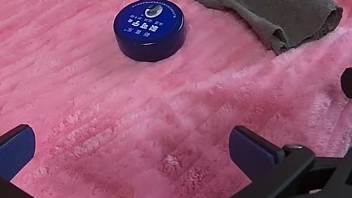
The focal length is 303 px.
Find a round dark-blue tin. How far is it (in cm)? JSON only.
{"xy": [149, 29], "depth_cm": 26.8}
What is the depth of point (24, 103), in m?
0.252
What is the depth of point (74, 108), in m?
0.243
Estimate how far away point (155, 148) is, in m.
0.199
